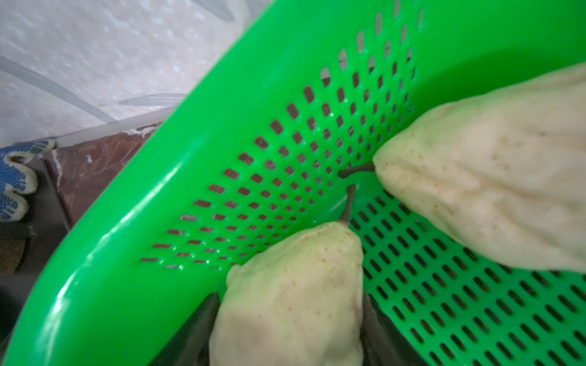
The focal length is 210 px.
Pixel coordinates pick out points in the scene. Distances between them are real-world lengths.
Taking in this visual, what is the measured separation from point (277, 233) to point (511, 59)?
0.388ft

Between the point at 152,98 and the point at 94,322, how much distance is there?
21.0 cm

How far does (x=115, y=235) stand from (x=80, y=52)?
0.648 feet

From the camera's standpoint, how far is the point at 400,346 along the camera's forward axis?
0.213 ft

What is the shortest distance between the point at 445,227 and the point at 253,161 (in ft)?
0.256

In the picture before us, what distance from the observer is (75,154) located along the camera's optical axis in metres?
0.235

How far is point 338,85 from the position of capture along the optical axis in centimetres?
7.2

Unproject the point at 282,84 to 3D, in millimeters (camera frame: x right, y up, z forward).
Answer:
(-3, 27, 60)

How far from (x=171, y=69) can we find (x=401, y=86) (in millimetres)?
191

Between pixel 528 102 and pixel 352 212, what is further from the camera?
pixel 352 212

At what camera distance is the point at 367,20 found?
0.063 m

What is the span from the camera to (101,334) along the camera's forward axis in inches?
2.75

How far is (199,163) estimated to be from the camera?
2.36 inches

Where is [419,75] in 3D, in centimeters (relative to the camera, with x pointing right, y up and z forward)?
(5.3, 4.2, 8.9)

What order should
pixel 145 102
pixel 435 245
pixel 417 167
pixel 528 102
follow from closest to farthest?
pixel 528 102 → pixel 417 167 → pixel 435 245 → pixel 145 102

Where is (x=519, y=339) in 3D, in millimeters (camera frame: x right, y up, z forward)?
(104, -67, 99)

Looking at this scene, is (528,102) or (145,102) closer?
(528,102)

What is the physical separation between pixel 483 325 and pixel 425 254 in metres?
0.037

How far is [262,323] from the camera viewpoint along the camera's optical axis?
65 millimetres

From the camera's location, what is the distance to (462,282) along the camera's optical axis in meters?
0.109

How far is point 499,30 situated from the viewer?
75mm

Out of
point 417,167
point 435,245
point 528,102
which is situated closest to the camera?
point 528,102
